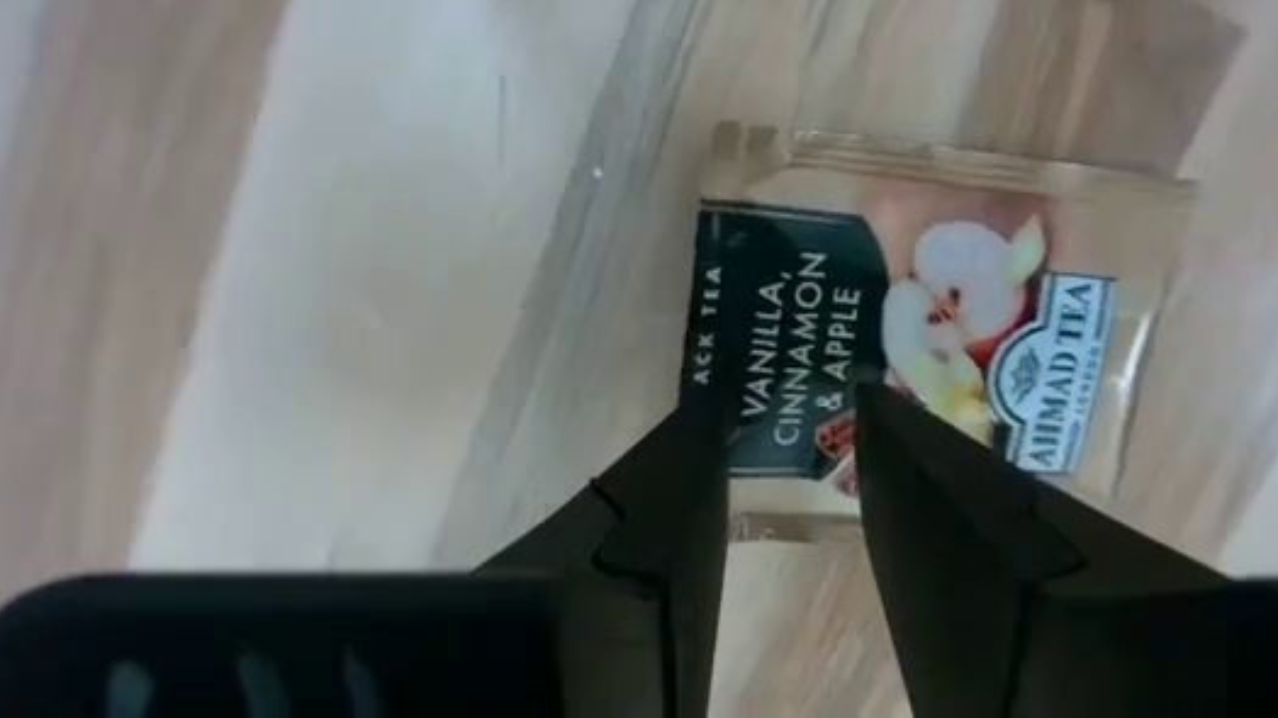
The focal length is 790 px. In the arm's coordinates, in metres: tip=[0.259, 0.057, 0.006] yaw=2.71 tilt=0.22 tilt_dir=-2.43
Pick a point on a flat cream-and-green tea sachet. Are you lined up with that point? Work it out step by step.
Flat cream-and-green tea sachet: at (938, 339)
Going straight down, the gripper lands at: (782, 396)
Offset right in the image ~ 0.025 m
Offset up in the image ~ 0.008 m
Image right, in the arm's axes = (cos(yaw), sin(yaw)) = (cos(2.71), sin(2.71)) = (-0.908, 0.418)
Image up, in the arm's axes = (-sin(yaw), cos(yaw)) = (-0.418, -0.908)
Move = offset right * image right + offset up * image up = 0.025 * (-0.908, 0.418) + 0.008 * (-0.418, -0.908) = (-0.026, 0.003) m
New position = tip + move = (0.259, 0.057) + (-0.026, 0.003) = (0.233, 0.060) m
Length of the move = sqrt((-0.026)**2 + 0.003**2) = 0.026 m
Lined up (within 0.02 m)? 0.026 >= 0.02, so no
